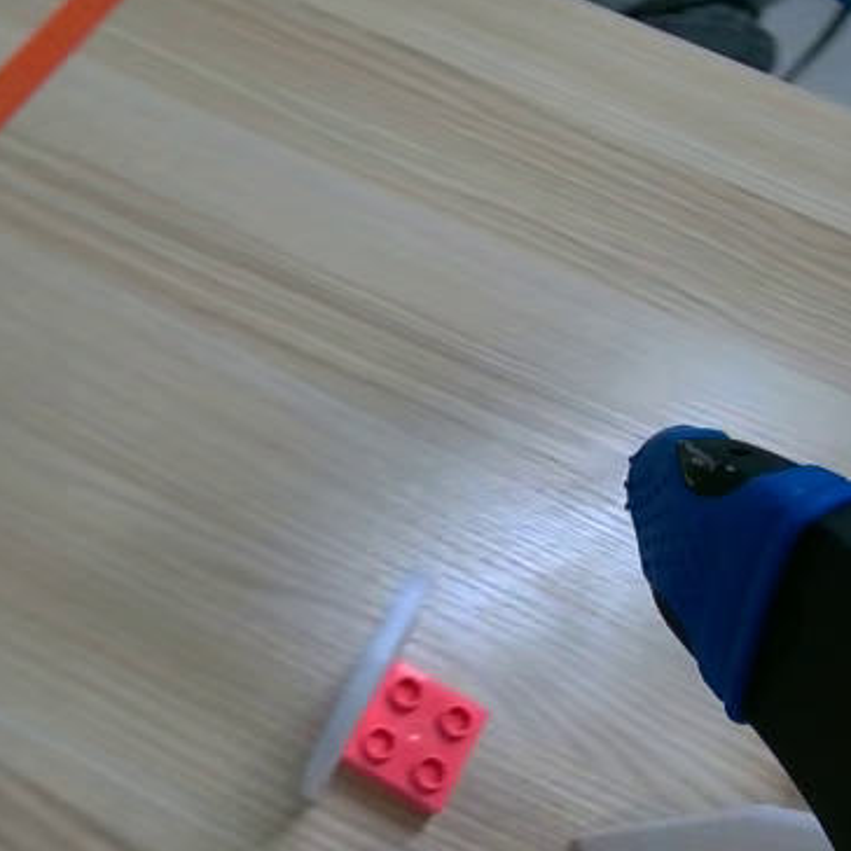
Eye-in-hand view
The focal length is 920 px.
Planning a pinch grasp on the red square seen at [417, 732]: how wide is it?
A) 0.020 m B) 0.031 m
B)

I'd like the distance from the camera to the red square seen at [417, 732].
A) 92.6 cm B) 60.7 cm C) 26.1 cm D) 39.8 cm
C)

